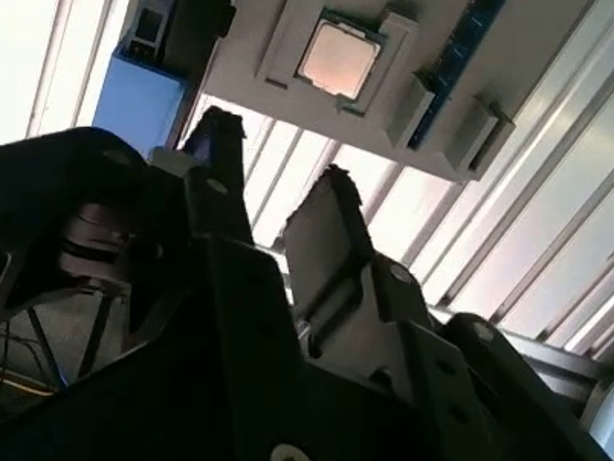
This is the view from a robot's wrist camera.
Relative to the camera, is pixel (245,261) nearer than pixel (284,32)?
Yes.
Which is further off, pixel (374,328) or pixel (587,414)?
I think pixel (587,414).
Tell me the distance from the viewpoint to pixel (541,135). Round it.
Around 35 cm.
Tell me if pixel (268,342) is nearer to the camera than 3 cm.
No.
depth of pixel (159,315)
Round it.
The depth is 10 cm.
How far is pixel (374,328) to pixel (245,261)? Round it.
Estimated: 3 cm.
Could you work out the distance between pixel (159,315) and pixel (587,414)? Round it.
I get 43 cm.
